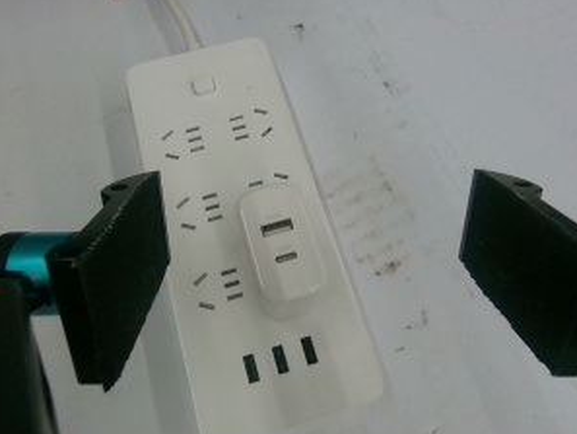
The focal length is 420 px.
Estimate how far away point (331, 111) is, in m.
0.274
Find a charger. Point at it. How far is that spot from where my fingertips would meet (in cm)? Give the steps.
Where the fingertips would meet: at (314, 246), depth ≈ 11.2 cm
Charger: at (282, 246), depth ≈ 21.0 cm
Forward = object depth - fingertip depth = 21.0 - 11.2 = 9.8 cm
Right of the fingertips ≈ -0.8 cm
Down from the fingertips ≈ 0.6 cm
Total distance = sqrt(forward^2 + right^2 + down^2) = sqrt(9.8^2 + (-0.8)^2 + 0.6^2) = 9.9 cm
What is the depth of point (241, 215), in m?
0.214
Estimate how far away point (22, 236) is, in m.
0.085
